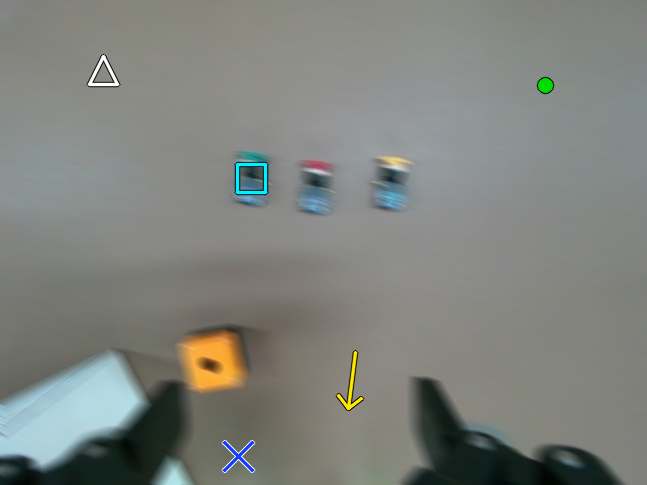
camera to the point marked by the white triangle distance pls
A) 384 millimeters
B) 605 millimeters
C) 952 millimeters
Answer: B
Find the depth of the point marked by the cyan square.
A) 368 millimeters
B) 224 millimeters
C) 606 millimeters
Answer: C
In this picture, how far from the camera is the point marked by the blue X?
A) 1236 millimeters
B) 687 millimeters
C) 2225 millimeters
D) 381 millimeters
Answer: B
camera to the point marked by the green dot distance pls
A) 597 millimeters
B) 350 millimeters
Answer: A
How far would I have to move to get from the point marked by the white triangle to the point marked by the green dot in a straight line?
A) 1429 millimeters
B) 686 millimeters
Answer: B
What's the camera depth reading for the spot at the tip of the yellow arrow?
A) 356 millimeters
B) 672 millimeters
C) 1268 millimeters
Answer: B
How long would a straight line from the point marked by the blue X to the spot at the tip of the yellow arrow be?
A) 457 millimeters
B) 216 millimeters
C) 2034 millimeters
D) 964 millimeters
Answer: B
